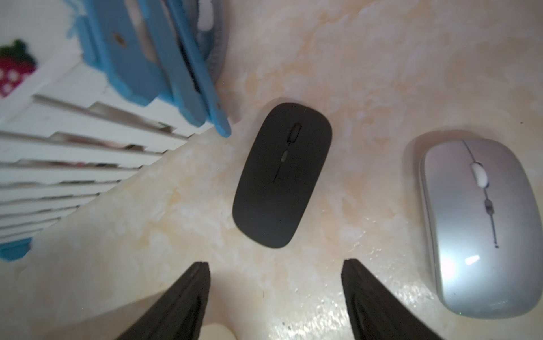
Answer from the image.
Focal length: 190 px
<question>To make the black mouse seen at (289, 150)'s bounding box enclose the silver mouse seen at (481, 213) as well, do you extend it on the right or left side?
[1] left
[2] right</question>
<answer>[2]</answer>
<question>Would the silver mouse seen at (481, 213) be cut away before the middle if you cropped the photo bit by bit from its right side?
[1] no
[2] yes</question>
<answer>[2]</answer>
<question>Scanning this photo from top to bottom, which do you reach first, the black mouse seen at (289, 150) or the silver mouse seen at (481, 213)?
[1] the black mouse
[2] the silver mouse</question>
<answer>[1]</answer>
